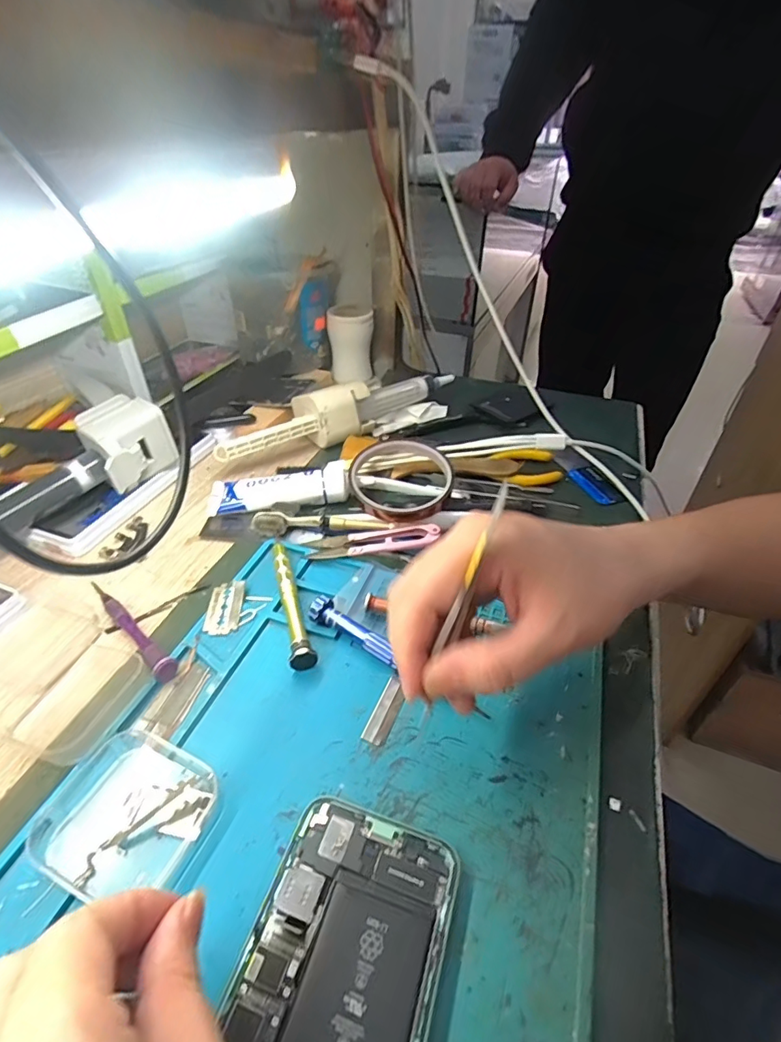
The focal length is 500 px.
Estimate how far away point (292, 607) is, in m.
0.321
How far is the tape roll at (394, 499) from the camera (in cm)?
41.1
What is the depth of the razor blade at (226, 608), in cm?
32.7
